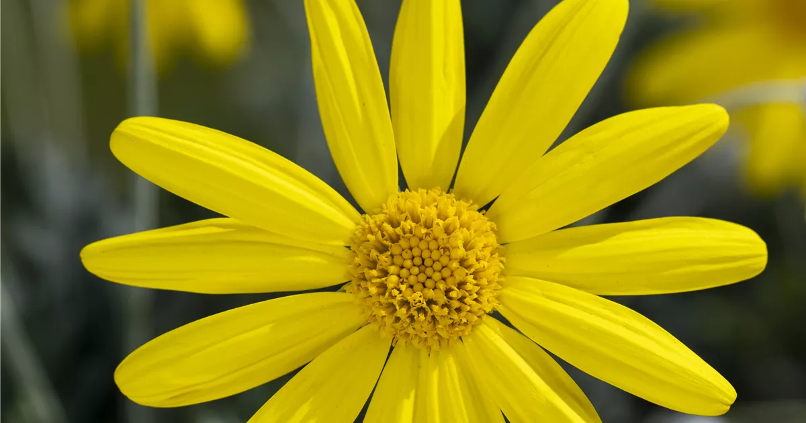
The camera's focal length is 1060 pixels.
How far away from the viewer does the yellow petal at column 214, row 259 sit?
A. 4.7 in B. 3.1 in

B

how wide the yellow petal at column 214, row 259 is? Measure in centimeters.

0.6 cm

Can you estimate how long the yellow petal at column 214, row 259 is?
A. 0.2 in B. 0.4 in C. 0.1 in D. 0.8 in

D

